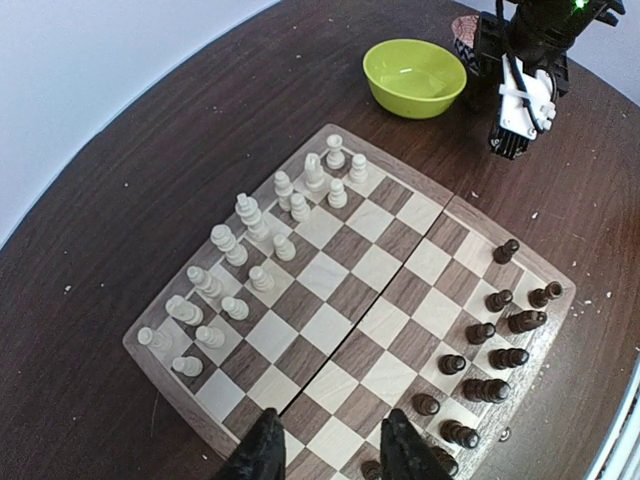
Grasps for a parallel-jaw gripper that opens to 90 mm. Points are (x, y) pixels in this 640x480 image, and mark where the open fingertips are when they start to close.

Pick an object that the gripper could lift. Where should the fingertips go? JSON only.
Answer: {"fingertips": [[323, 208], [353, 189]]}

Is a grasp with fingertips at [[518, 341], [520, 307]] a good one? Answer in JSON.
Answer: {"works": true}

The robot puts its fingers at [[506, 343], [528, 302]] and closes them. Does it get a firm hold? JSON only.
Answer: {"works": true}

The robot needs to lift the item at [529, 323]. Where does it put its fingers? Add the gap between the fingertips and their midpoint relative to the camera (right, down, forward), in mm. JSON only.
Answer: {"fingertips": [[511, 342], [529, 307]], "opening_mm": 33, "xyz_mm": [146, 57, 226]}

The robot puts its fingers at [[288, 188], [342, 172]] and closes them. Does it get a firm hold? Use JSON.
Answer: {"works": false, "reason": "blocked"}

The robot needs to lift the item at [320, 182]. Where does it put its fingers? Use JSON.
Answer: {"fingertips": [[302, 168], [330, 190]]}

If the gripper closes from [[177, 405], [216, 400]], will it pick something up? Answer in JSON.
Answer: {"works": false, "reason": "misses"}

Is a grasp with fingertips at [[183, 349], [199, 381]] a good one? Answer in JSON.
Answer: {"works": true}

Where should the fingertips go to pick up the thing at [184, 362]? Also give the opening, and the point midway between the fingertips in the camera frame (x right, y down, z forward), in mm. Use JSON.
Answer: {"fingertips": [[181, 338], [201, 393]], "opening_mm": 46, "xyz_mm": [-105, 88, 231]}

